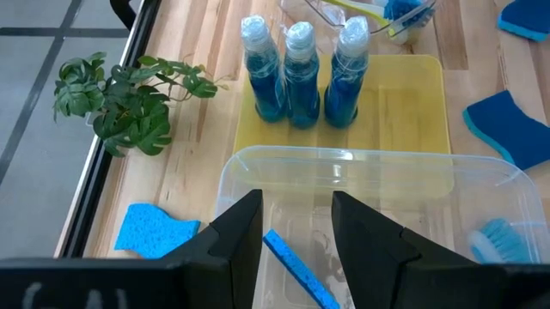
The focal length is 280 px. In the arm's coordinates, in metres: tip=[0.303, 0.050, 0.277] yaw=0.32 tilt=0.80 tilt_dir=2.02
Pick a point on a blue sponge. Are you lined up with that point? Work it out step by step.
Blue sponge: at (296, 274)
Going straight down, the gripper lands at: (314, 263)
Error right in the picture ≈ -0.019 m
Error up in the picture ≈ -0.016 m
Picture right, in the arm's axes = (cos(yaw), sin(yaw)) = (cos(0.32), sin(0.32)) = (0.949, 0.315)
Picture up, in the arm's axes = (-sin(yaw), cos(yaw)) = (-0.315, 0.949)
Move = error right × picture right + error up × picture up = -0.019 × (0.949, 0.315) + (-0.016) × (-0.315, 0.949) = (-0.013, -0.021) m
Target = tip + move = (0.303, 0.050) + (-0.013, -0.021) = (0.290, 0.029) m
Length of the move = √((-0.013)² + (-0.021)²) = 0.025 m
Lined up (within 0.02 m)? 0.025 ≥ 0.02, so no
